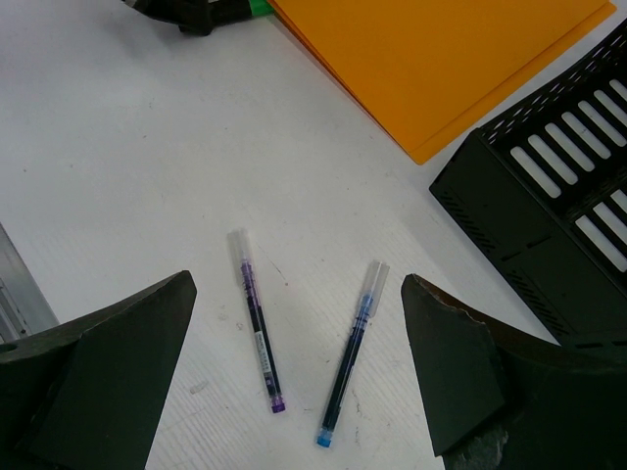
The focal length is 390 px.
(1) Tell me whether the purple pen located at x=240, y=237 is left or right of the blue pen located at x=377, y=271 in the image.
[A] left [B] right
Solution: [A]
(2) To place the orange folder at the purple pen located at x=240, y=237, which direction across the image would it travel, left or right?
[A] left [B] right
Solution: [A]
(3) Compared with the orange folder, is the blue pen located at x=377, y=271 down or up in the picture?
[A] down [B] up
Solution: [A]
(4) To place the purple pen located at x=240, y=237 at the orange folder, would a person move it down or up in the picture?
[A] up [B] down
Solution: [A]
